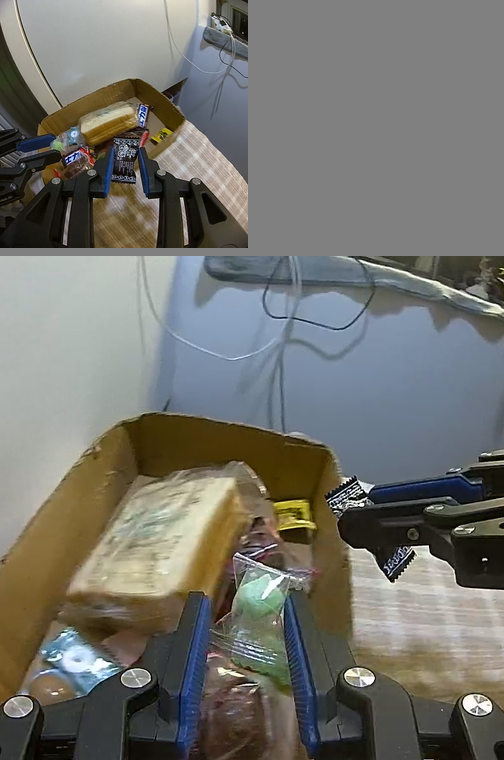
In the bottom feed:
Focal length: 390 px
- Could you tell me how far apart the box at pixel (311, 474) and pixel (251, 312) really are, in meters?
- 0.458 m.
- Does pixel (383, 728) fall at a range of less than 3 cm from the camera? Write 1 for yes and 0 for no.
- 0
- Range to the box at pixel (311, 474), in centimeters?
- 31.1 cm.
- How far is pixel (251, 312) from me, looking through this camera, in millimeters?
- 635 mm.
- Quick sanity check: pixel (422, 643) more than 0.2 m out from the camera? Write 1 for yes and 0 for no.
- 1
